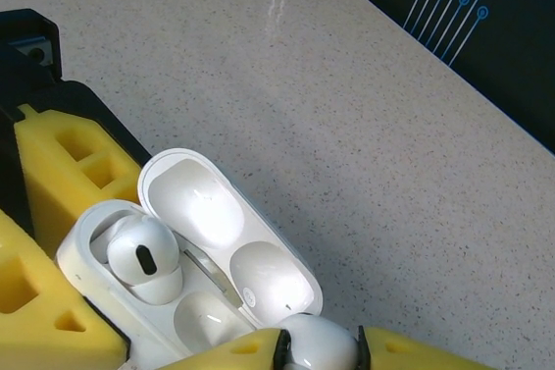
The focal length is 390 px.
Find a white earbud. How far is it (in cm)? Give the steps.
Location: (321, 360)
Opposite edges: (284, 368), (354, 368)
Apparent size = 354 - 284 = 70 px
Physical size ≈ 1.5 cm
Depth = focal length · physical size / apparent size = 390 · 1.5 / 70 = 8.4 cm
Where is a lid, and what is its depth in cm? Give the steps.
Location: (183, 190)
Opposite edges: (211, 259), (259, 213)
Apparent size = √((259 - 211)² + (259 - 213)²) = 66 px
Physical size ≈ 1.8 cm
Depth = focal length · physical size / apparent size = 390 · 1.8 / 66 = 10.6 cm
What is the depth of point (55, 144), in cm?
10.4
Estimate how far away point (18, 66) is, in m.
0.109
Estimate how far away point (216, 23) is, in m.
0.551
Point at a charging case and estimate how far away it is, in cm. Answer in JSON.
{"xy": [260, 284], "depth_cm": 10.4}
